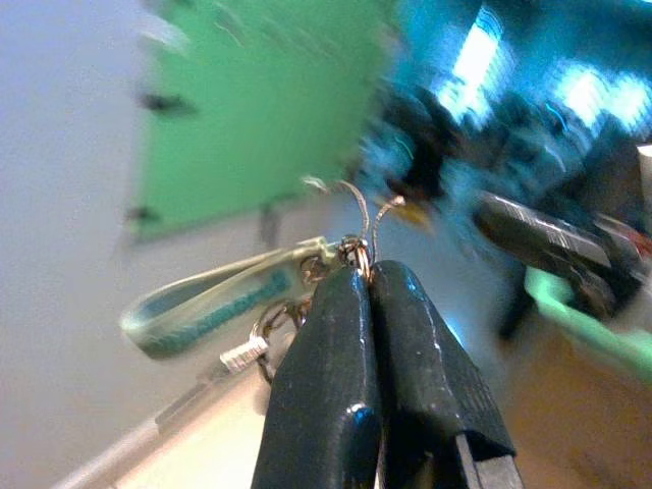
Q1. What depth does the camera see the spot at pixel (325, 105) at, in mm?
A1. Its depth is about 794 mm.

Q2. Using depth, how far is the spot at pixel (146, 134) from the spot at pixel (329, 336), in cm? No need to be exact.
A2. I'd say 51 cm.

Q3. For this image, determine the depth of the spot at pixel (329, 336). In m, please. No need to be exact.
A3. Approximately 0.07 m.

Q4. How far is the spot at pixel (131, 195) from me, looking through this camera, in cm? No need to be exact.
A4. That's 53 cm.

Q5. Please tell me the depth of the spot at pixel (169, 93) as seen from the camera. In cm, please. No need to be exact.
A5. 50 cm.

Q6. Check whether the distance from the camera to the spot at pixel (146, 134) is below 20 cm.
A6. No

